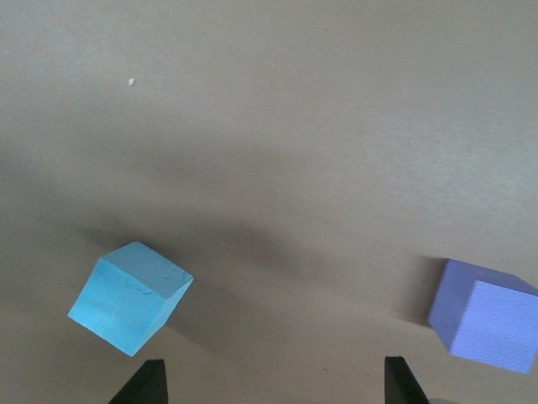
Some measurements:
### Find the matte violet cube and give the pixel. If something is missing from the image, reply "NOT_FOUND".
(492, 315)

